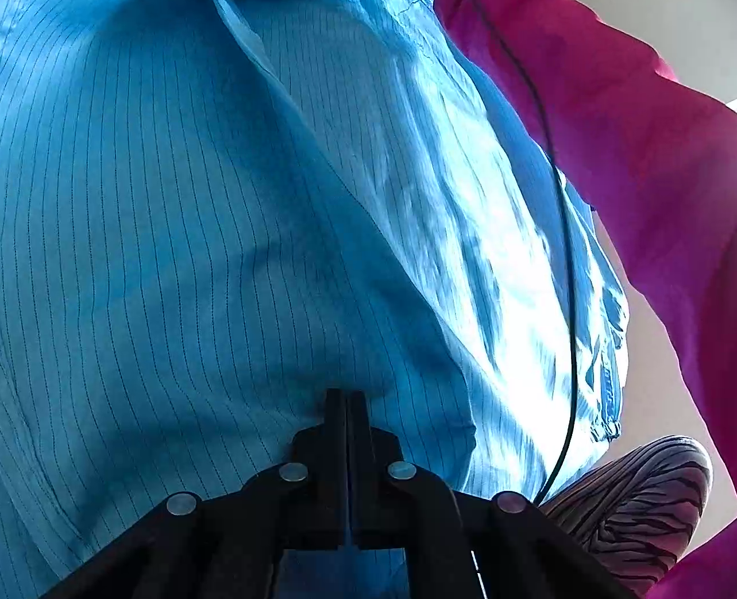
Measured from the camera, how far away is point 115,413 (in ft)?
0.25

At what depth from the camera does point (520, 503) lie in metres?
0.06

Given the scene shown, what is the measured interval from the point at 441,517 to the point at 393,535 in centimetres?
1.1

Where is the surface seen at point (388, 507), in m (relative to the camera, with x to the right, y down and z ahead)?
(0.005, 0.046, 0.069)

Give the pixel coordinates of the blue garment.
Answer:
[161, 234]

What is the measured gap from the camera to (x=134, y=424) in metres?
0.08

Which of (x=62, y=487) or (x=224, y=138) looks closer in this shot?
(x=62, y=487)

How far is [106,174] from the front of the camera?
90 millimetres

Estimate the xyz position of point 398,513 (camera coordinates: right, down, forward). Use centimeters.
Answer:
(0.8, 4.7, 6.8)

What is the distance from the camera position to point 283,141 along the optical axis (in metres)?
0.13

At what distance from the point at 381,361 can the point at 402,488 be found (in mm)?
58

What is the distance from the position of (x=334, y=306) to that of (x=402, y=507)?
0.07 meters

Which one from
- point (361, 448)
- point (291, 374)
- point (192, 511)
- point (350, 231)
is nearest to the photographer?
point (192, 511)

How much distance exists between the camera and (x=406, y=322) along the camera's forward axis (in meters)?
0.13

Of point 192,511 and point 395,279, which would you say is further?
point 395,279

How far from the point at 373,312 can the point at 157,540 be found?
0.329 ft

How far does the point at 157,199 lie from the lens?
0.321ft

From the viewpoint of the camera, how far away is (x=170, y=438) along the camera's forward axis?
0.270ft
